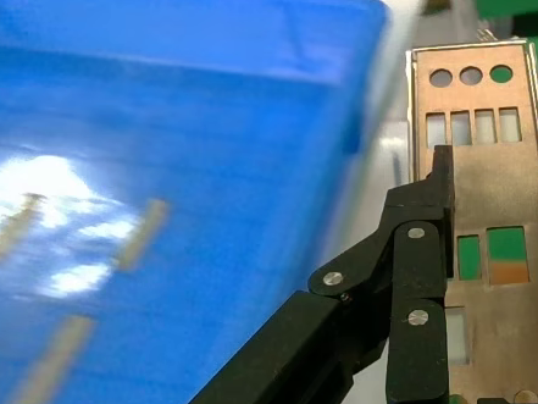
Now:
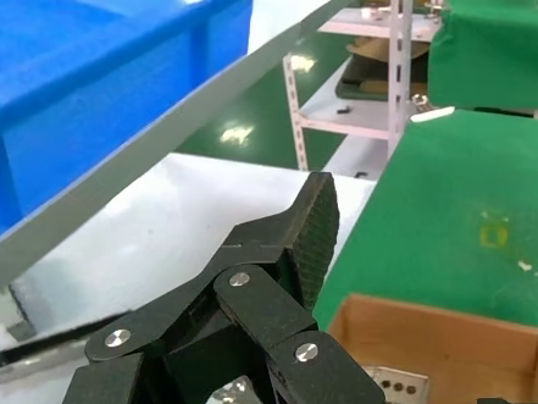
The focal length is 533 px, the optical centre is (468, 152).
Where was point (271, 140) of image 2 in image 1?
hidden
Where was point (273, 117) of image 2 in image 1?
hidden
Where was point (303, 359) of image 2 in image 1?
on the gripper
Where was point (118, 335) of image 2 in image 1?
on the gripper
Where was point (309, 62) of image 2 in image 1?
out of view
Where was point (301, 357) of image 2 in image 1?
on the gripper
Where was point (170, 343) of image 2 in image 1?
on the gripper
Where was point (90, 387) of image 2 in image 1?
on the gripper
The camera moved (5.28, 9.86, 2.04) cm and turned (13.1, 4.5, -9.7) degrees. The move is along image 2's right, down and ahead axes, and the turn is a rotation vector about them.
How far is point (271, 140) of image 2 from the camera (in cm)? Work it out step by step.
Match in image 1: hidden, so can't triangulate
Depth by eye ≈ 226.6 cm
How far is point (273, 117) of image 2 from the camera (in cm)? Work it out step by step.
Match in image 1: hidden, so can't triangulate
Depth by eye ≈ 240.8 cm
